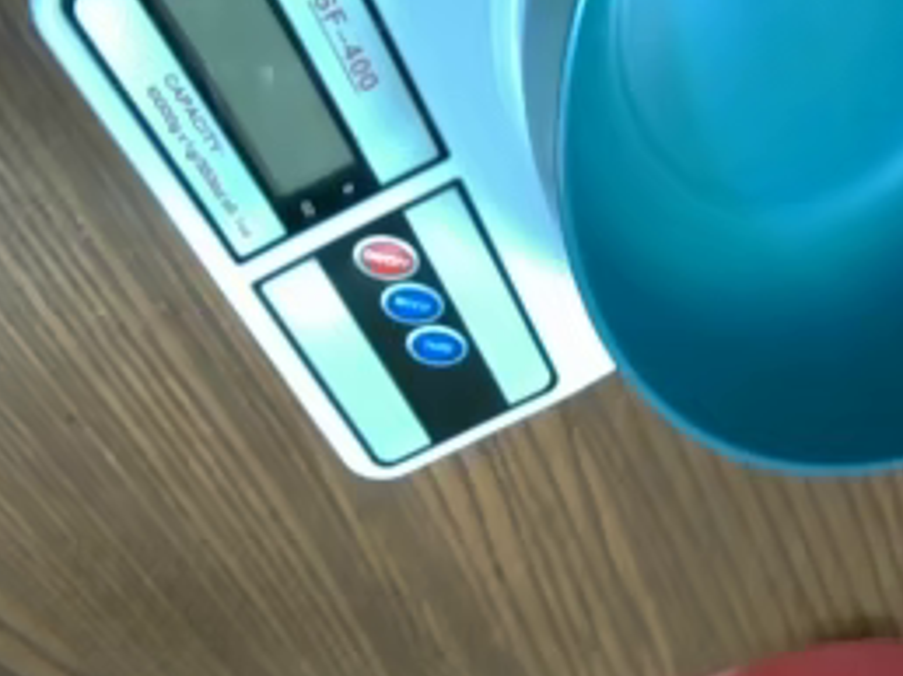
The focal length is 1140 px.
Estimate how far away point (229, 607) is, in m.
0.342
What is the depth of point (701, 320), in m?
0.258
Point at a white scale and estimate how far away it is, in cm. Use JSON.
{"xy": [302, 22], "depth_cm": 23.4}
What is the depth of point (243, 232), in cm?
26.0
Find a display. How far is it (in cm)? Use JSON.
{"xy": [218, 12], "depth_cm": 23.0}
